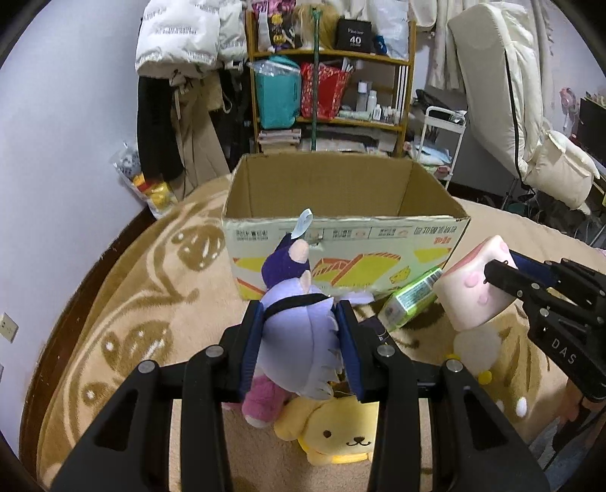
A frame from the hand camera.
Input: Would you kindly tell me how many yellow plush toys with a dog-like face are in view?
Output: There is one yellow plush toy with a dog-like face.
Input: Nearer to camera: the cardboard box at (x=341, y=242), or the yellow dog at (x=333, y=432)?
Output: Checking the cardboard box at (x=341, y=242) against the yellow dog at (x=333, y=432), the one with less depth is the yellow dog.
Input: the depth at the point at (x=217, y=149)? [millimetres]
Output: The range from the camera to the point at (x=217, y=149) is 937 millimeters.
Input: Camera-wise, the spot at (x=299, y=322) or the point at (x=319, y=75), which is closer?
Output: In the comparison between the spot at (x=299, y=322) and the point at (x=319, y=75), the closer to the camera is the spot at (x=299, y=322).
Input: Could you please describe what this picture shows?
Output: A black gripper holds a lavender plush toy above a tan patterned blanket, with other plush toys and a cardboard box nearby, another gripper holding a pale pink plush on the right, and shelves and hanging clothes in the background.
Input: What is the depth value of the point at (x=331, y=349)? [millimetres]
Output: Measured from the camera, the point at (x=331, y=349) is 96 millimeters away.
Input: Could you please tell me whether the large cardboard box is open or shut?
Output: Open
